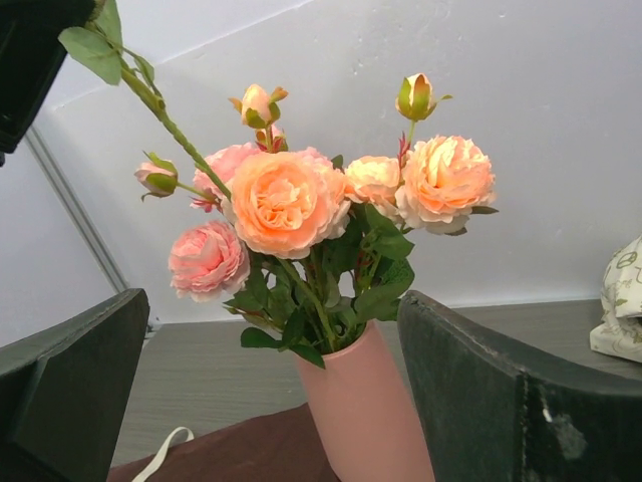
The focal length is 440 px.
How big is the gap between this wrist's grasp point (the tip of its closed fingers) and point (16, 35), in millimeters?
171

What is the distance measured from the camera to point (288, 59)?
720 mm

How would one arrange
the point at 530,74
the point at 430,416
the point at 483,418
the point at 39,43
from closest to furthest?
the point at 483,418
the point at 430,416
the point at 39,43
the point at 530,74

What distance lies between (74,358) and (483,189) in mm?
281

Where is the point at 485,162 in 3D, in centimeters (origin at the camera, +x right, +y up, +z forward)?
(10.9, 5.3, 30.2)

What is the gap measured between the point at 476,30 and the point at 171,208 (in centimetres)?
67.1

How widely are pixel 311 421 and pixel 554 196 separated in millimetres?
522

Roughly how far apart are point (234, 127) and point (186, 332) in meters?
0.532

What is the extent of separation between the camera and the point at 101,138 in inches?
35.37

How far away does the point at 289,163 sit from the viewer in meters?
0.285

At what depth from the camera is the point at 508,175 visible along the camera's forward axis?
2.355 feet

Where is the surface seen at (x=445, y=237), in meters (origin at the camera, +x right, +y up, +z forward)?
(0.224, 0.006, 0.815)

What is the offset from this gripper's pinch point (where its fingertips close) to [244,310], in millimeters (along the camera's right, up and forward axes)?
(-45, -37, 199)

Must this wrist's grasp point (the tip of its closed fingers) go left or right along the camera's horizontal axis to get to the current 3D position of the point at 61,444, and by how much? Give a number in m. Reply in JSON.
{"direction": "left", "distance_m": 0.037}

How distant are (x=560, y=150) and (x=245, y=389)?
0.659 metres

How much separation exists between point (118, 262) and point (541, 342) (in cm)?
95.0

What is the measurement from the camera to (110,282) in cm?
108.1

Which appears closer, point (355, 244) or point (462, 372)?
point (462, 372)

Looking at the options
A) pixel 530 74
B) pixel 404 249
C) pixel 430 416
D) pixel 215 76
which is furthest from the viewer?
pixel 215 76

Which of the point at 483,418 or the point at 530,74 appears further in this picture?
the point at 530,74

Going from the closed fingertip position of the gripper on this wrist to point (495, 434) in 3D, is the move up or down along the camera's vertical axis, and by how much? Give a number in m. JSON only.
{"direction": "down", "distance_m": 0.018}

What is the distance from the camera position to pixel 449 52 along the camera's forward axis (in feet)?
2.149

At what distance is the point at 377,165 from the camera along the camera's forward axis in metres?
0.350

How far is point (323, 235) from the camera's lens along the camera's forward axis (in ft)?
0.974

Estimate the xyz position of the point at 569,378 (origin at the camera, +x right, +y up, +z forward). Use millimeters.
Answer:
(41, -23, 76)

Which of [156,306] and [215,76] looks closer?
[215,76]

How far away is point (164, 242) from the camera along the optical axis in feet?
3.282
